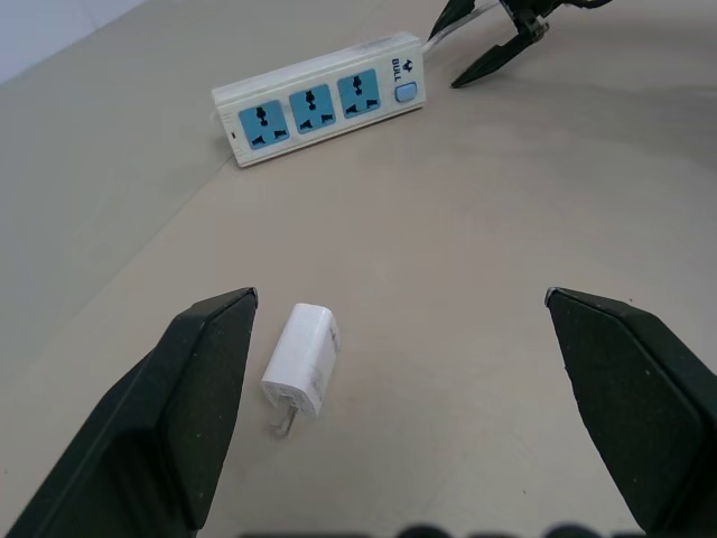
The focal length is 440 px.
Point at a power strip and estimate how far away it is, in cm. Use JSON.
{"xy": [287, 109], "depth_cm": 33.9}
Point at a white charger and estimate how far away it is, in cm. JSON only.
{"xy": [295, 381], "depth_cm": 20.0}
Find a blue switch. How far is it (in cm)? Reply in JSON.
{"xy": [407, 92], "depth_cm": 36.4}
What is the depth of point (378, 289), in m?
0.265
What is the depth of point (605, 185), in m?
0.293
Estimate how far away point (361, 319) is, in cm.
25.3
